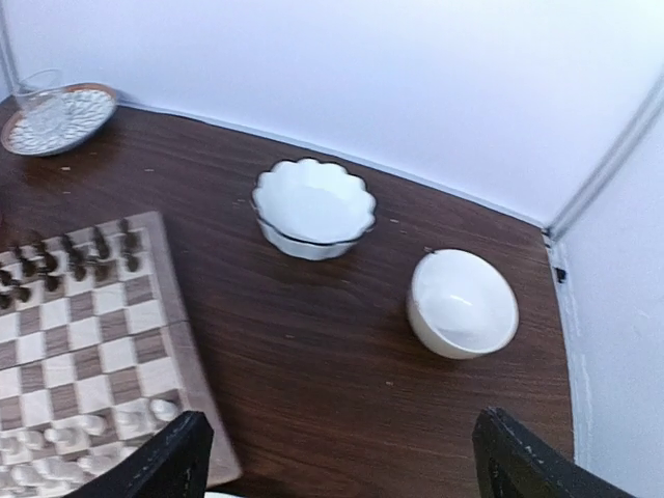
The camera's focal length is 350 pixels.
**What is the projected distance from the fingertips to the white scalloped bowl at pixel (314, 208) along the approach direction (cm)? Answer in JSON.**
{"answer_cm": 35.4}

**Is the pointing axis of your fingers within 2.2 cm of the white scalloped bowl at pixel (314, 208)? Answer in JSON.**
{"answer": false}

